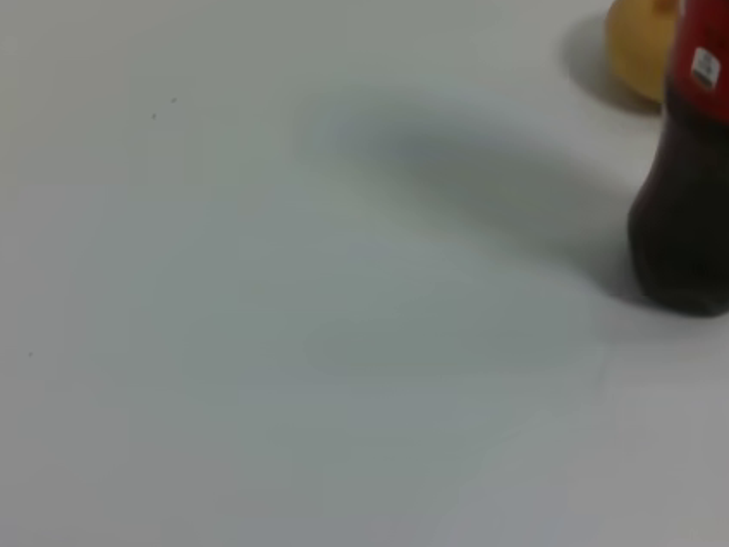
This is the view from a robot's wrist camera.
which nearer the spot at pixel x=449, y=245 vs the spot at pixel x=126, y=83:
The spot at pixel x=449, y=245
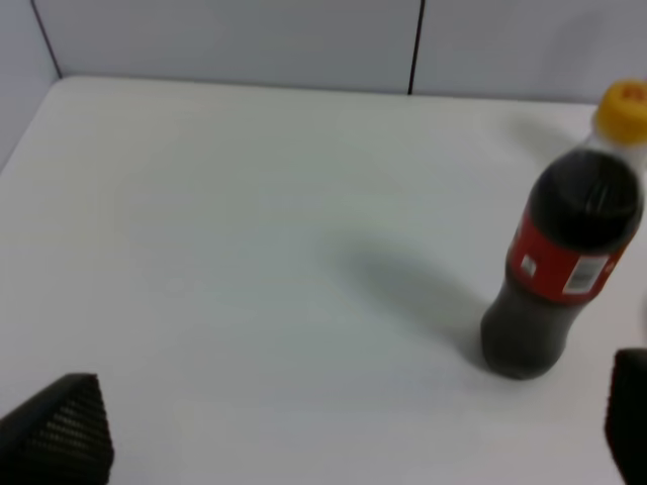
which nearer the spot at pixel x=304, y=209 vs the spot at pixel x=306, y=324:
The spot at pixel x=306, y=324
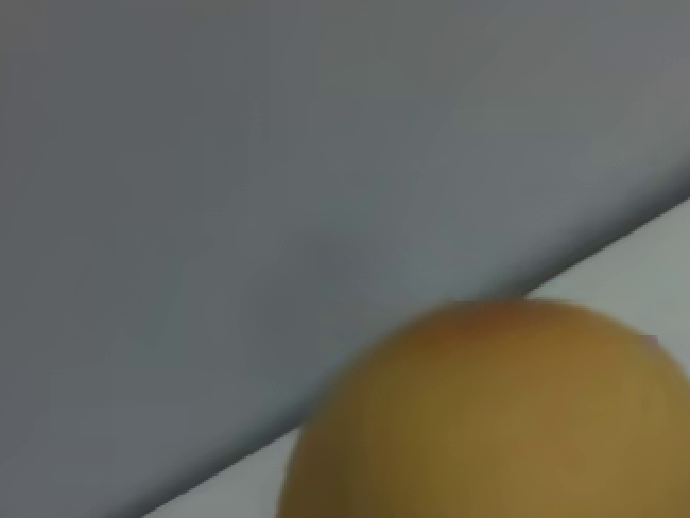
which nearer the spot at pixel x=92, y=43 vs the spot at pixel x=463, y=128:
The spot at pixel x=92, y=43
